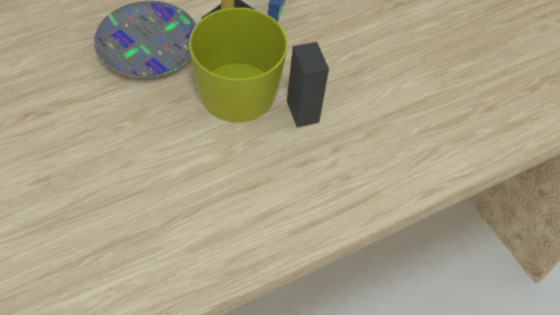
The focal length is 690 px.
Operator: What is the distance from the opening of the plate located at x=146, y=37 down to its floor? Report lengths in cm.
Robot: 1.1 cm.
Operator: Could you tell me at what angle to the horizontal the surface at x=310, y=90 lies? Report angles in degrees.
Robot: 90°.
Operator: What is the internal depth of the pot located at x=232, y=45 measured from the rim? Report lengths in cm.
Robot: 8.5 cm.
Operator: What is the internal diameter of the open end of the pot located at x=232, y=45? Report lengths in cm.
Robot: 10.5 cm.
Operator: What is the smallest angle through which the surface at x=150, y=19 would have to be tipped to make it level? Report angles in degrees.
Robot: 2°.
